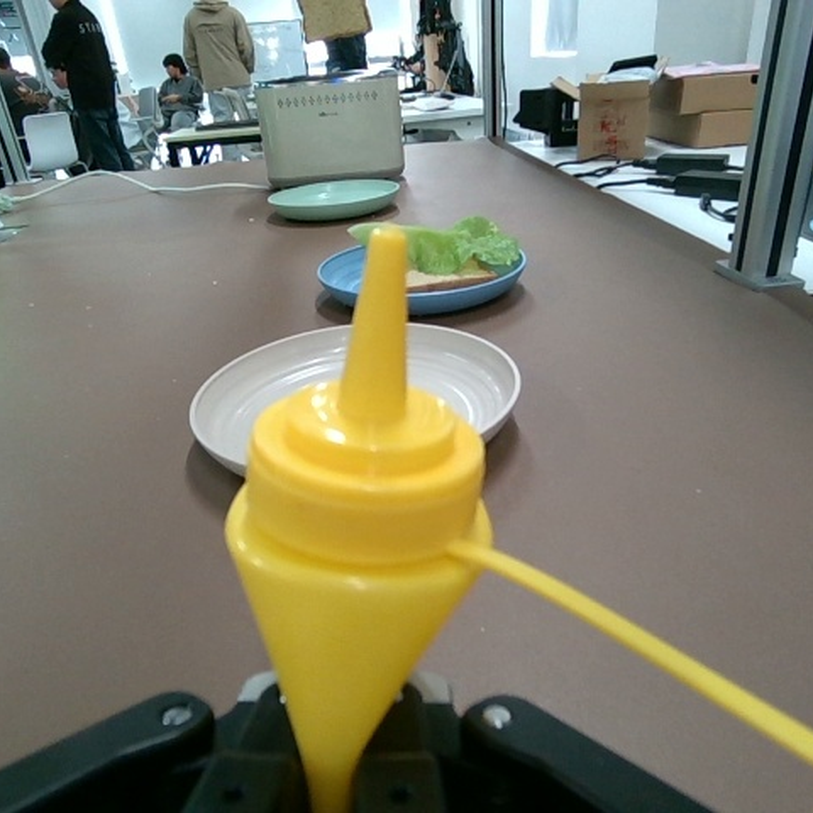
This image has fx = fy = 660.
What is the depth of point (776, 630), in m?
0.25
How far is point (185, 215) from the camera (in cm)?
104.2
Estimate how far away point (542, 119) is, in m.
1.50
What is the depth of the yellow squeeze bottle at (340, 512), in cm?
9.4
